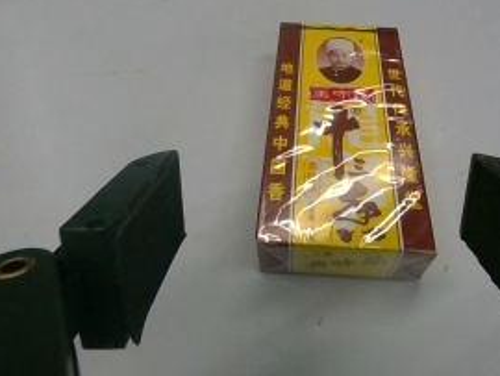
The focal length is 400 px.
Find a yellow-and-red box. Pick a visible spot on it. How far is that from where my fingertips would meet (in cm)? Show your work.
Where the fingertips would meet: pixel (317, 180), depth ≈ 11.4 cm
Yellow-and-red box: pixel (345, 215), depth ≈ 13.5 cm
Ahead = object depth - fingertip depth = 13.5 - 11.4 = 2.1 cm
Right of the fingertips ≈ 1.1 cm
Down from the fingertips ≈ 1.3 cm
Total distance = sqrt(ahead^2 + right^2 + down^2) = sqrt(2.1^2 + 1.1^2 + 1.3^2) = 2.7 cm
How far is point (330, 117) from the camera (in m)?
0.162
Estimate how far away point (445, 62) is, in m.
0.220
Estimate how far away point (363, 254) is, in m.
0.131
